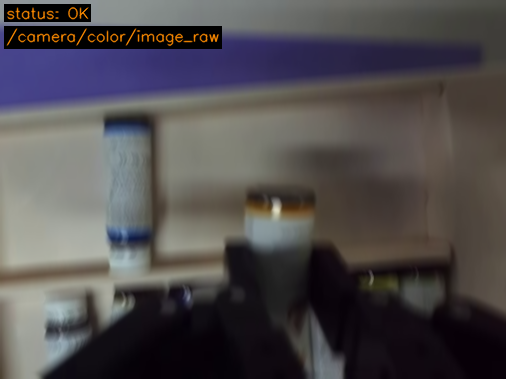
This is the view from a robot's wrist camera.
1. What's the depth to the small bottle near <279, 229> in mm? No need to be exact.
about 161mm
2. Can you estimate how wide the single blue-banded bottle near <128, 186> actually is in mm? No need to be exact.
about 22mm
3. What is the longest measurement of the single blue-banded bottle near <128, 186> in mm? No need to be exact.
about 78mm
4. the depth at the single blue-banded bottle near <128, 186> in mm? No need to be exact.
about 239mm
